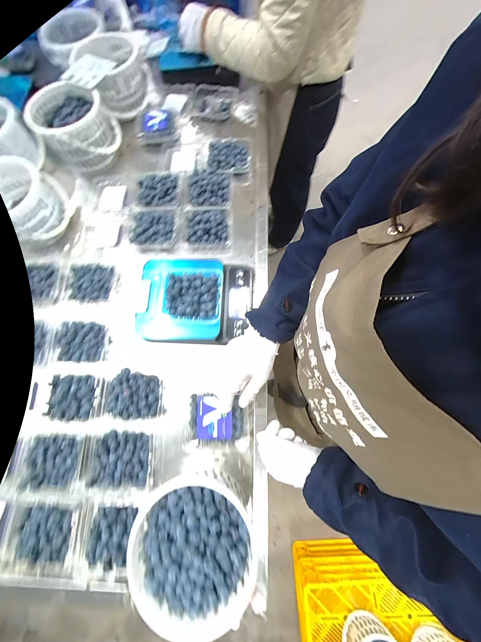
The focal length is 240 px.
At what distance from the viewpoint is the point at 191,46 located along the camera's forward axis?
0.719 m

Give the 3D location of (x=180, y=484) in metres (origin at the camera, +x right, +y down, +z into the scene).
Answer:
(-0.089, 0.241, 0.353)

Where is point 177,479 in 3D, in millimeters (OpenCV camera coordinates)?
(-95, 238, 359)

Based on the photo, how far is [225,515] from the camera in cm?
36.0

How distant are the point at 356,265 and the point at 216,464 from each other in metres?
0.463

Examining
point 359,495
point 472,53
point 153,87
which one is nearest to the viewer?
point 472,53

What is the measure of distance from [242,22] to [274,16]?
0.085 meters

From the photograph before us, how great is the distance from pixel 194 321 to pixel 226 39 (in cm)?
71.0

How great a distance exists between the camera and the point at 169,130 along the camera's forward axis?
680 millimetres

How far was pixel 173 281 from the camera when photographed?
494 millimetres

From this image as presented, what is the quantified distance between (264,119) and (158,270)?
0.602m

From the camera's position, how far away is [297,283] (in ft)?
1.147

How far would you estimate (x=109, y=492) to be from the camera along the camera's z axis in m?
0.443

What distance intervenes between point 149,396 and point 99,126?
69.8 centimetres

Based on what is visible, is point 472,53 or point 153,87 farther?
point 153,87

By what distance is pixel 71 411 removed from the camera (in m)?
0.470

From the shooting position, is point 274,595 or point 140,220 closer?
point 140,220

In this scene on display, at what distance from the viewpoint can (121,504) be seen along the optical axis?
1.418 ft

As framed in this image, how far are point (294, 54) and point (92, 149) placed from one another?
1.811 feet

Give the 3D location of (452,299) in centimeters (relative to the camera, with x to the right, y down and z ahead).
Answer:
(11.8, -1.2, 13.3)

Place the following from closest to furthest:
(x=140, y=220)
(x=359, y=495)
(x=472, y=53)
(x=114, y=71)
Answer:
1. (x=472, y=53)
2. (x=359, y=495)
3. (x=140, y=220)
4. (x=114, y=71)

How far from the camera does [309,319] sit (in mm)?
245

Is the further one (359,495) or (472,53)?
(359,495)
